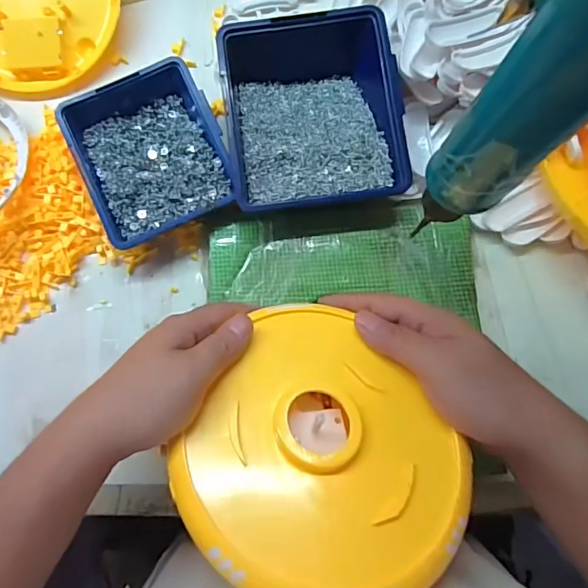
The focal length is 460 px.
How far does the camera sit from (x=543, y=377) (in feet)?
1.361

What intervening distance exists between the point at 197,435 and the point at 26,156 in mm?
302

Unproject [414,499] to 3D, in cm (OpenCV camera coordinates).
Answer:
(6.3, 11.2, 28.0)

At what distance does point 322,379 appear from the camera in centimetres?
31.1

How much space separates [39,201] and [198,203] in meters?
0.150

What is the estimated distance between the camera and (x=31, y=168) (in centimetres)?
38.6

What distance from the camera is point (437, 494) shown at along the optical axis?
283 millimetres

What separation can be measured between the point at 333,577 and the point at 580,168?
0.372 meters

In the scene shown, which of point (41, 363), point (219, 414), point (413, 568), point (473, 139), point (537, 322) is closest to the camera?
point (473, 139)

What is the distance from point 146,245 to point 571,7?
34.1 centimetres

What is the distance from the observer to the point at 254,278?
0.393 m

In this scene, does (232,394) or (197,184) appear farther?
(197,184)

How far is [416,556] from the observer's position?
0.267 m

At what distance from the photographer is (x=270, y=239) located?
400 millimetres

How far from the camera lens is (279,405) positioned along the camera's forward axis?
294 millimetres

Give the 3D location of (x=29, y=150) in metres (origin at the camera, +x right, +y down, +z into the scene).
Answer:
(-0.249, -0.135, 0.385)

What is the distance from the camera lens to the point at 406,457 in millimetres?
291

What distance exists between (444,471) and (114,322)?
272 mm

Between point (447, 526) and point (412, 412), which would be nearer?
point (447, 526)

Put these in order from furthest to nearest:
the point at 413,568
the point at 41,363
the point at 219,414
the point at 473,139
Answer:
the point at 41,363 → the point at 219,414 → the point at 413,568 → the point at 473,139

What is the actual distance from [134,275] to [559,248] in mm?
369

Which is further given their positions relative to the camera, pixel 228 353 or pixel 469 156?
pixel 228 353

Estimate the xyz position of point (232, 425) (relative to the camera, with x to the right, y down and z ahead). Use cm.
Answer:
(-4.0, 8.0, 29.1)
